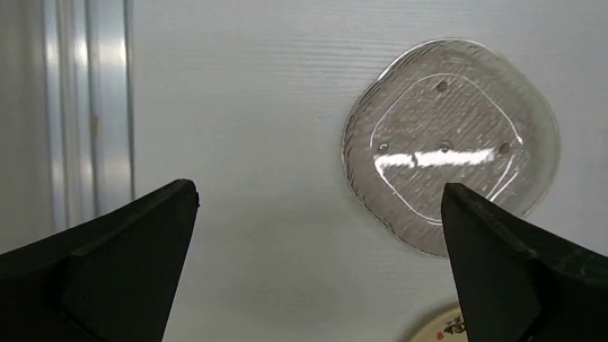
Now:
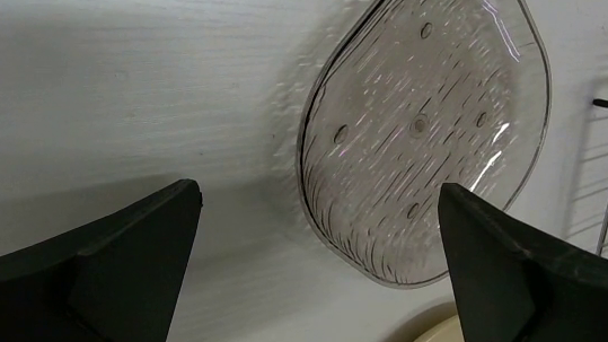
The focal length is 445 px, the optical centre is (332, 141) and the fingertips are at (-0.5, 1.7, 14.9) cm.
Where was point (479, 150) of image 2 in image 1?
[502, 170]
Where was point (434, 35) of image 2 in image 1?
[449, 89]
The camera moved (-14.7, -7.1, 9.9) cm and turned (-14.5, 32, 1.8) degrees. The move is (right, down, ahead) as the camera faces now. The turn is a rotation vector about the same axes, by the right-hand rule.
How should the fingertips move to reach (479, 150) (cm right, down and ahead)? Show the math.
Match in image 1: (502, 170)
Lens distortion: small
Without the rotation = (502, 170) rotated by (14.5, -32, -1.8) degrees = (243, 53)
Disparity in x = 243 − 479 = -236 px
Pixels from centre = 243 − 332 = -89 px
Depth = (focal length × move right − pixels from centre × move ahead) / disparity = (445 × (-14.7) − (-89) × 9.9) / (-236) = (-6541.5 − (-881.1)) / (-236) = -5660.4 / (-236) = 24.0 cm
Right of the camera = (x − centre x) × depth / focal length = (479 − 332) × 24.0 / 445 = 7.9 cm
Down from the camera = (y − centre y) × depth / focal length = (150 − 141) × 24.0 / 445 = 0.5 cm
From the fingertips = (right, down, depth) − fingertips = (7.9, 0.5, 24.0) − (-0.5, 1.7, 14.9) = (8.4, -1.2, 9.1) cm
Is that point where the fingertips would close? no
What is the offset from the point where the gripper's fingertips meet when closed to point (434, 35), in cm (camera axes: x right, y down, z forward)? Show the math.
Match in image 1: (449, 89)
Lens distortion: small
Without the rotation = (449, 89) rotated by (14.5, -32, -1.8) degrees = (188, -36)
Disparity in x = 188 − 434 = -246 px
Pixels from centre = 188 − 332 = -144 px
Depth = (focal length × move right − pixels from centre × move ahead) / disparity = (445 × (-14.7) − (-144) × 9.9) / (-246) = (-6541.5 − (-1425.6)) / (-246) = -5115.9 / (-246) = 20.8 cm
Right of the camera = (x − centre x) × depth / focal length = (434 − 332) × 20.8 / 445 = 4.8 cm
Down from the camera = (y − centre y) × depth / focal length = (35 − 141) × 20.8 / 445 = -5.0 cm
From the fingertips = (right, down, depth) − fingertips = (4.8, -5.0, 20.8) − (-0.5, 1.7, 14.9) = (5.3, -6.7, 5.9) cm
Is that point where the fingertips would close? no
